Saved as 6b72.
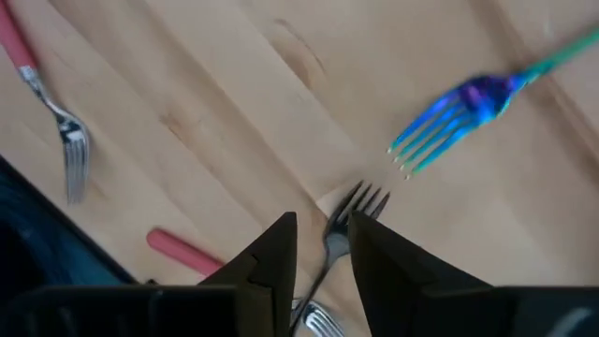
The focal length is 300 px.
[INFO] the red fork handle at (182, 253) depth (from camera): 24.5 centimetres
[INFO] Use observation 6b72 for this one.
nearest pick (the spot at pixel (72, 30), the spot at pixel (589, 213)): The spot at pixel (589, 213)
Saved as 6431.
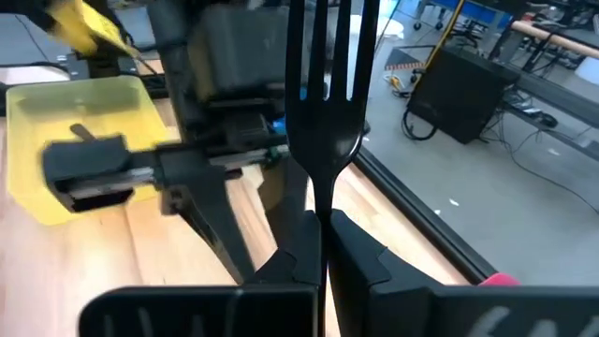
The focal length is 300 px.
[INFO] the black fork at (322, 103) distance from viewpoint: 9.8 centimetres
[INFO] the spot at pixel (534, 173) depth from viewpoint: 224.9 centimetres
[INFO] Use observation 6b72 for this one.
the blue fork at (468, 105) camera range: 15.4 centimetres
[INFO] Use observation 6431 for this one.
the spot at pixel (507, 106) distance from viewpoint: 228.6 centimetres
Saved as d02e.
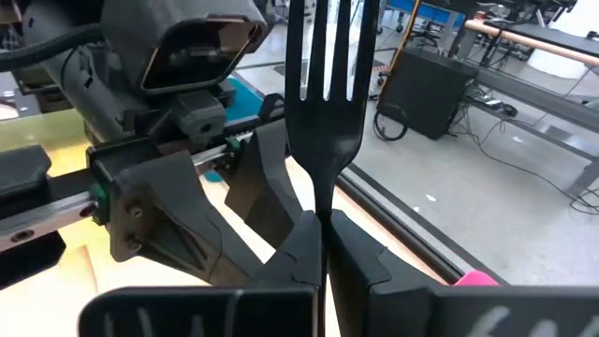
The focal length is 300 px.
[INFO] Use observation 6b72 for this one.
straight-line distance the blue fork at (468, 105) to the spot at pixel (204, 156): 16.2 centimetres
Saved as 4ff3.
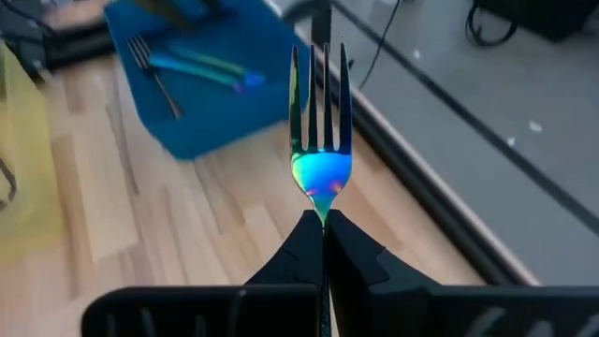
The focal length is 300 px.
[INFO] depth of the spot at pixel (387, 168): 32.5 centimetres
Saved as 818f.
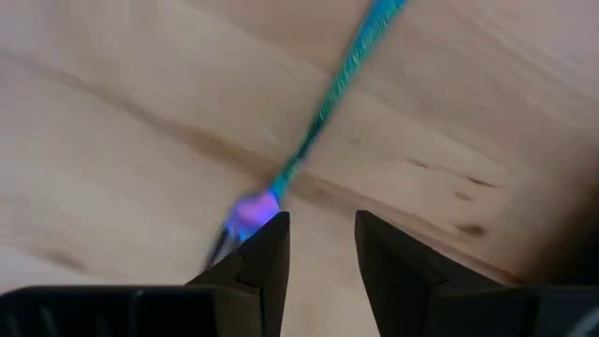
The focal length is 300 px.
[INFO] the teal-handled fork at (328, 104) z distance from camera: 12.7 centimetres
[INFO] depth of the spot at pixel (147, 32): 11.7 centimetres
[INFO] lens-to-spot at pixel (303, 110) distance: 12.8 centimetres
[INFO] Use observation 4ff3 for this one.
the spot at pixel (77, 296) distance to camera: 25.7 centimetres
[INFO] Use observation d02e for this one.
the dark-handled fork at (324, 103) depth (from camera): 9.9 centimetres
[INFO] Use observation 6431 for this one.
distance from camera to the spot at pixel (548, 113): 241.4 centimetres
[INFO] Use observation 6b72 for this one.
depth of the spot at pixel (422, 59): 15.2 centimetres
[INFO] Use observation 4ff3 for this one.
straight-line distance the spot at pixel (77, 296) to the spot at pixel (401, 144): 33.3 centimetres
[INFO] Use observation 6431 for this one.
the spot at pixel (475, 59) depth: 218.0 centimetres
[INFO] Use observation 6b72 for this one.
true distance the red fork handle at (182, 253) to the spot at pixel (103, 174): 8.8 centimetres
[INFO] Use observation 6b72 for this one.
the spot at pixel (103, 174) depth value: 23.7 centimetres
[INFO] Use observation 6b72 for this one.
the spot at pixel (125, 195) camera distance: 24.1 centimetres
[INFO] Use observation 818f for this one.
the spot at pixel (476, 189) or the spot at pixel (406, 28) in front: The spot at pixel (406, 28)
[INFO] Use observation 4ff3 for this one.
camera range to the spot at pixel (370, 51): 179.6 centimetres
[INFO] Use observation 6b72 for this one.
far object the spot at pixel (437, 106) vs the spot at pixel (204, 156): The spot at pixel (204, 156)
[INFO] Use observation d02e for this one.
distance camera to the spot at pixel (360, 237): 8.1 centimetres
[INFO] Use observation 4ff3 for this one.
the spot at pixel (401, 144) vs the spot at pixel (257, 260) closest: The spot at pixel (257, 260)
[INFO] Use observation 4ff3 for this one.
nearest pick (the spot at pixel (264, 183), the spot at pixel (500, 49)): The spot at pixel (264, 183)
